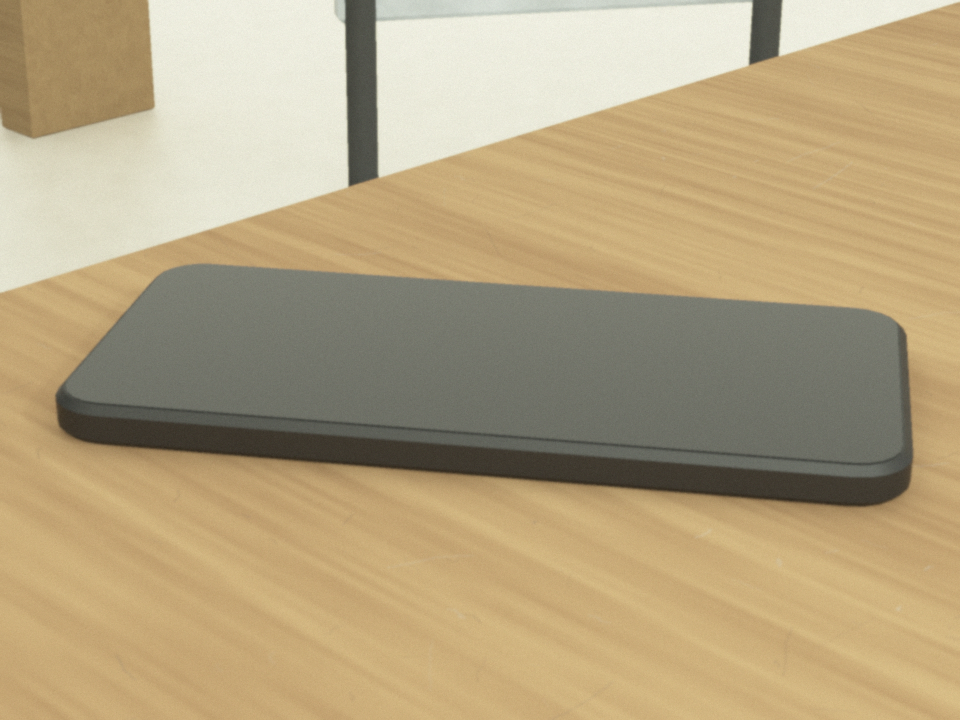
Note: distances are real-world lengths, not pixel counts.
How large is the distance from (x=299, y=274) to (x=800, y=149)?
0.550ft

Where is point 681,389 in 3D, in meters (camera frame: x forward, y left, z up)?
(0.374, -0.037, -0.005)

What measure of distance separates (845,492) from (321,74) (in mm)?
3602

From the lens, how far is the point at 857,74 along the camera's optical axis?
60.2cm

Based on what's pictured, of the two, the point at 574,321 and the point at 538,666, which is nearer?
the point at 538,666

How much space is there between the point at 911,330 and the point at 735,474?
0.294ft

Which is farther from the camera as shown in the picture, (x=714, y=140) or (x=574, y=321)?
(x=714, y=140)

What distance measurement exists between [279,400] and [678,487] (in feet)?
0.244

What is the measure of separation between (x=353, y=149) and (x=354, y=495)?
1486mm

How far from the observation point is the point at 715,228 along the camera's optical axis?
1.569 ft

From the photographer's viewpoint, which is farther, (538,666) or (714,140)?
(714,140)

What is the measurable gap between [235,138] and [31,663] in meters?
3.256

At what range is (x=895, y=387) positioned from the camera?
14.79 inches

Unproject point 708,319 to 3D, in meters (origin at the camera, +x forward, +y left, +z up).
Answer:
(0.405, -0.046, 0.008)

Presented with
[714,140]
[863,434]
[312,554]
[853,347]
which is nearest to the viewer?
[312,554]

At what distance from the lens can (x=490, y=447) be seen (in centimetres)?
35.5

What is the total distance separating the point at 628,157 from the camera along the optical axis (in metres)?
0.527

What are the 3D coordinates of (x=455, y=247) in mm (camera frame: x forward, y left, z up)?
(465, 6, 26)

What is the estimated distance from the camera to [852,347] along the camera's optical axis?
39.3 centimetres

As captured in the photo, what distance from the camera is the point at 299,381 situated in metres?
0.376

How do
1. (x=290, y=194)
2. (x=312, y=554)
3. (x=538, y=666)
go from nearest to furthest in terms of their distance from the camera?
(x=538, y=666)
(x=312, y=554)
(x=290, y=194)

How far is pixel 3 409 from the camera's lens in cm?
38.4

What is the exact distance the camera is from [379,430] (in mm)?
359
